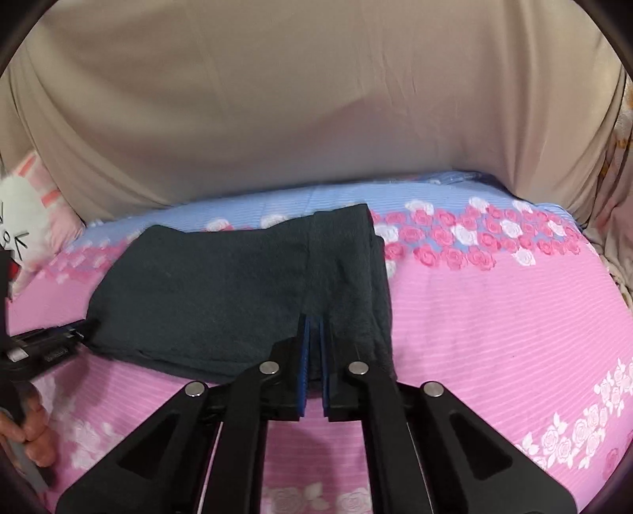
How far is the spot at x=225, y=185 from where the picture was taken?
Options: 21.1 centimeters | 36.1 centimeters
36.1 centimeters

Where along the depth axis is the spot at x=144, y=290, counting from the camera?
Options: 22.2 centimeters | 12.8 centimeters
22.2 centimeters

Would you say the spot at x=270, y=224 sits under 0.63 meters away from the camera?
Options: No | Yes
Yes

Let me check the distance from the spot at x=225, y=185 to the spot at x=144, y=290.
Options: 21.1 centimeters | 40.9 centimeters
21.1 centimeters

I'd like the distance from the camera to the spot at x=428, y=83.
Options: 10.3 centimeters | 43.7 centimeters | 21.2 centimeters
21.2 centimeters

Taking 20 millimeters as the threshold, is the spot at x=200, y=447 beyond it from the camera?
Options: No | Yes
Yes

